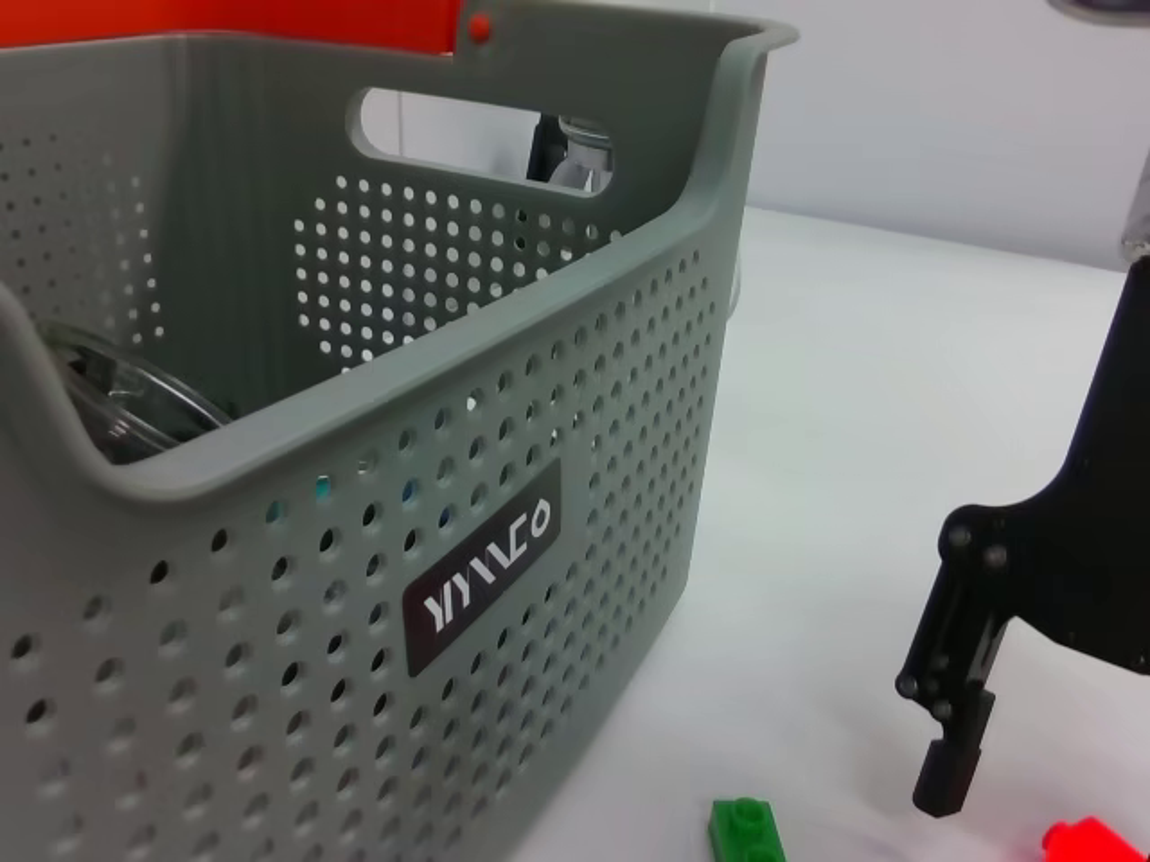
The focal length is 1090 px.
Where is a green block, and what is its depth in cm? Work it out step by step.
Position in the image: (748, 834)
Opposite edges: (708, 830), (777, 830)
Apparent size = 777 - 708 = 69 px
Physical size ≈ 1.8 cm
Distance from the camera = focal length × physical size / apparent size = 1090 × 1.8 / 69 = 28.4 cm
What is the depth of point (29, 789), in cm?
13.8
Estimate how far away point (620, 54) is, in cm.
35.9
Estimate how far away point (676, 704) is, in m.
0.346
